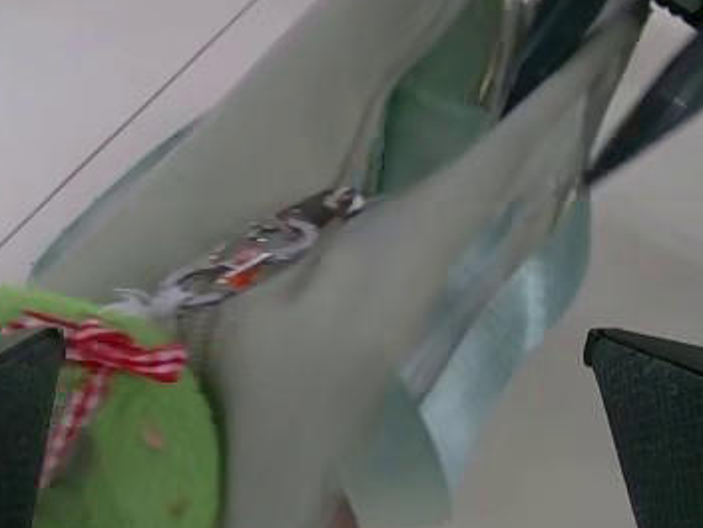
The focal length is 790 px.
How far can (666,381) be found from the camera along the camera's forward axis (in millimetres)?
90

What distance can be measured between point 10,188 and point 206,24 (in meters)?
0.168

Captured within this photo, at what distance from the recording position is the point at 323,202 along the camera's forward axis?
19.2cm

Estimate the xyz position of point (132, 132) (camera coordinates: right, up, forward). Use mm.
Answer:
(-112, 67, 396)

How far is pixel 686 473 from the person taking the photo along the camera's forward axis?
84mm

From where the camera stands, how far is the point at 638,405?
95 millimetres

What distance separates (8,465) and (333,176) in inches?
5.78

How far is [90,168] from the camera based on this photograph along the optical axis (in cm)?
37.5

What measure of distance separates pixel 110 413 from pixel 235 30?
38.3 centimetres

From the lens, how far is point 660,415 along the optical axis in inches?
3.56

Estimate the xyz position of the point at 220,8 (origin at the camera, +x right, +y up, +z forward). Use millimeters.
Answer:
(-81, 156, 481)

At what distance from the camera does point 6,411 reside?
0.259ft

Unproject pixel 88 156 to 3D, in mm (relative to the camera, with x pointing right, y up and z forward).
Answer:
(-131, 54, 381)

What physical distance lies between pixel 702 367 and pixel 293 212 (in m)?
0.120

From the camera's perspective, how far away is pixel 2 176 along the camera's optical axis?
14.36 inches

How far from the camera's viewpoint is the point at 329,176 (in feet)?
0.703
